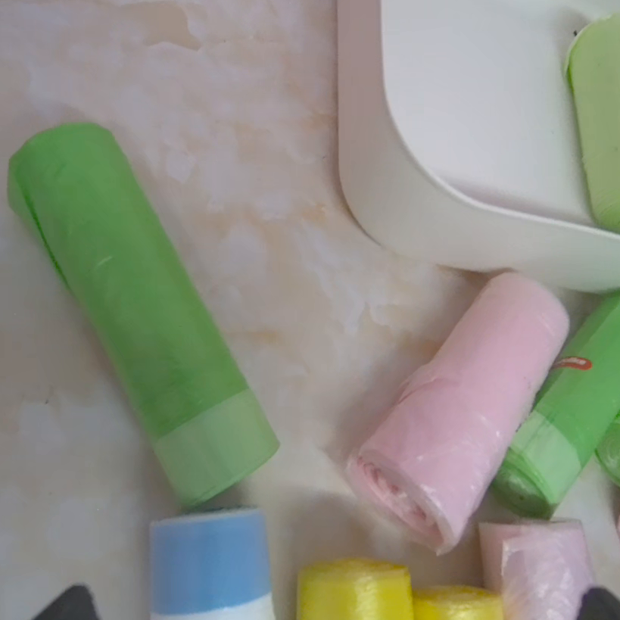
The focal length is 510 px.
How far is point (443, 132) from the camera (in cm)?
33.0
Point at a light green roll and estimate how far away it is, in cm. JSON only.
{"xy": [611, 54], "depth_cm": 36.2}
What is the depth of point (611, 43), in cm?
36.4
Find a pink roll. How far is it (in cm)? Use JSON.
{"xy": [424, 465], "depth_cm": 21.4}
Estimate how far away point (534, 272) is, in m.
0.30
